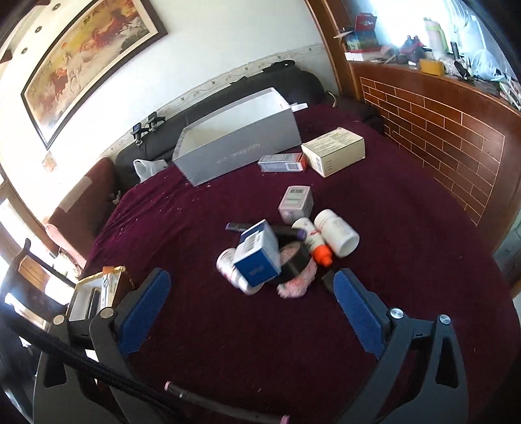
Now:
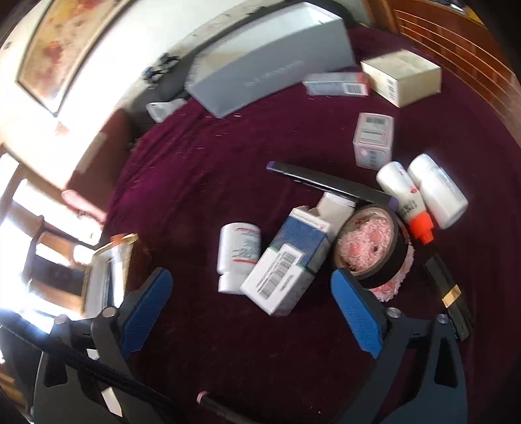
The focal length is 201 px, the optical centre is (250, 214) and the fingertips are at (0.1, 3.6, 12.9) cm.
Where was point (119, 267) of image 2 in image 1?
[107, 292]
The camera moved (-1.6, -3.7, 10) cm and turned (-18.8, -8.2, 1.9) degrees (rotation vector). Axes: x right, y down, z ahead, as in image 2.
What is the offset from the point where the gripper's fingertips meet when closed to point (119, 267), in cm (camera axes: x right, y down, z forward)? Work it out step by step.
In image 1: (107, 292)
Lens distortion: too large to triangulate
Depth by eye ≈ 26.5 cm
Right of the camera ≈ -21.0 cm
Down from the camera ≈ 8.6 cm
Offset = (right, down, depth) - fingertips = (-21.0, 8.6, 26.5) - (0.1, 3.6, 12.9) = (-21.1, 5.0, 13.6) cm
Would the fingertips close on that exact spot? no
